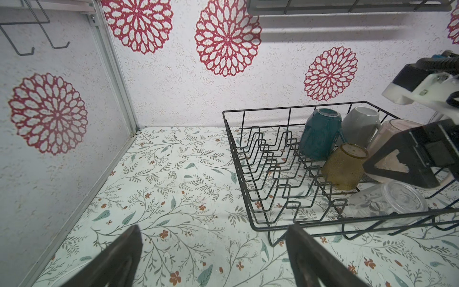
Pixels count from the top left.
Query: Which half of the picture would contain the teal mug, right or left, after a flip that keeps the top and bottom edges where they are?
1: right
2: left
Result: 2: left
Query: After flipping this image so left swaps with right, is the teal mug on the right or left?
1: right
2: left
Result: 2: left
